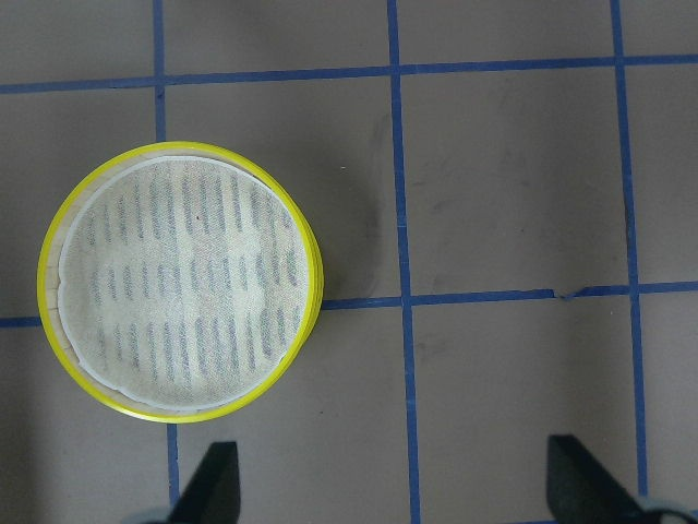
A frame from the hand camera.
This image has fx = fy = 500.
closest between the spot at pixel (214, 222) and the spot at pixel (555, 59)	the spot at pixel (214, 222)
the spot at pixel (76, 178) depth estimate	51 cm
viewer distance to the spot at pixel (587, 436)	52 cm
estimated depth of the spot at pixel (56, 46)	51 cm
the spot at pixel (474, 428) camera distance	52 cm
